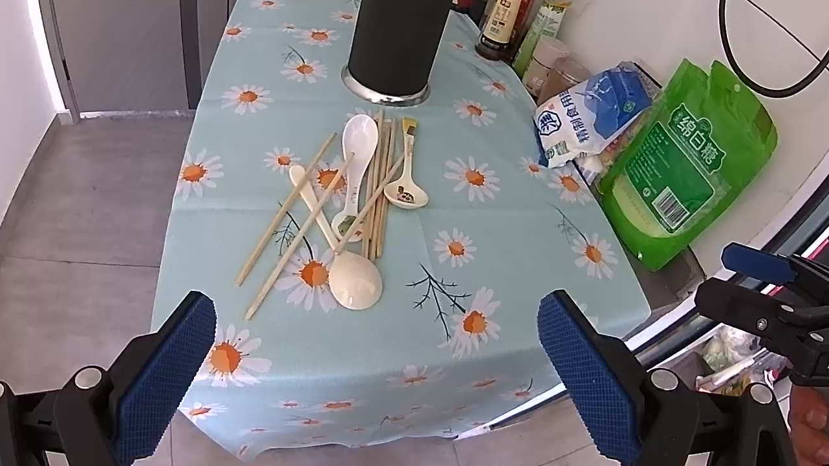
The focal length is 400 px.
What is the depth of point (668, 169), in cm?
36.0
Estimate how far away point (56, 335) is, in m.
0.902
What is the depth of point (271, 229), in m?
0.329
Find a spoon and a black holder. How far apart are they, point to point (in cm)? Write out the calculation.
Spoon: pixel (359, 133), depth ~ 41.4 cm
Black holder: pixel (405, 1), depth ~ 40.5 cm
Offset across the image ~ 15.5 cm
Depth offset = 41.4 - 40.5 = 0.9 cm
Total distance = sqrt(offset across the image**2 + depth offset**2) = sqrt(15.5**2 + 0.9**2) = 15.5 cm
